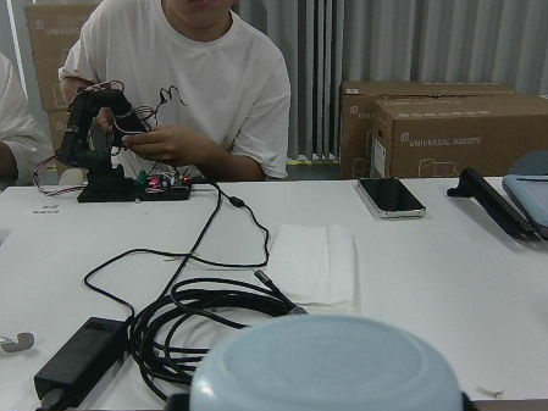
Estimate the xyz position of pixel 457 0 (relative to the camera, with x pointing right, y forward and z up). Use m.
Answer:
(1.014, 3.159, 1.136)

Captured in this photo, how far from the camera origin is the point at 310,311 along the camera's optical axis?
689 mm

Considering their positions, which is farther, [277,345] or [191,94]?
[191,94]

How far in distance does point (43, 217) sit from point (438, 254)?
2.120ft

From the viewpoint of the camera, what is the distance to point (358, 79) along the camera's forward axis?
332.6 cm

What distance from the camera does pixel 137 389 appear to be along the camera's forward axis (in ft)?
1.868

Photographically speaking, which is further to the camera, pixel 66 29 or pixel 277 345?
pixel 66 29

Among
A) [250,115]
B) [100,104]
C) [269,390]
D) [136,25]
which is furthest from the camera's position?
[250,115]

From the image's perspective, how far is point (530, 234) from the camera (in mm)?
852

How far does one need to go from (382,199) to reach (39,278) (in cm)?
56.3

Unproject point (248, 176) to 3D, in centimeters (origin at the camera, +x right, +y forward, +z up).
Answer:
(-6.2, 137.3, 7.1)

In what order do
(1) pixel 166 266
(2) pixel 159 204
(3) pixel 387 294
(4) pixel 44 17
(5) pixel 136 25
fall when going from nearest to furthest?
(3) pixel 387 294 → (1) pixel 166 266 → (2) pixel 159 204 → (5) pixel 136 25 → (4) pixel 44 17

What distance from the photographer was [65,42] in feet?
8.718

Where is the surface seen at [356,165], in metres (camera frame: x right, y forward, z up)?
(0.456, 3.122, 0.221)

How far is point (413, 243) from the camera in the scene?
0.856 m

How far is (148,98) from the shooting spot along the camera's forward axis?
4.331 feet

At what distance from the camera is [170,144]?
122.2cm

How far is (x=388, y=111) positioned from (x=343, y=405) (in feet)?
8.701

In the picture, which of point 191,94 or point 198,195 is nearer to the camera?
point 198,195

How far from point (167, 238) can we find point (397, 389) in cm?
80.1

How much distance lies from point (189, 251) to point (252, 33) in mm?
683

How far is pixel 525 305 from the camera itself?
2.306 feet

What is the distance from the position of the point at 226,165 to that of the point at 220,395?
1.226m
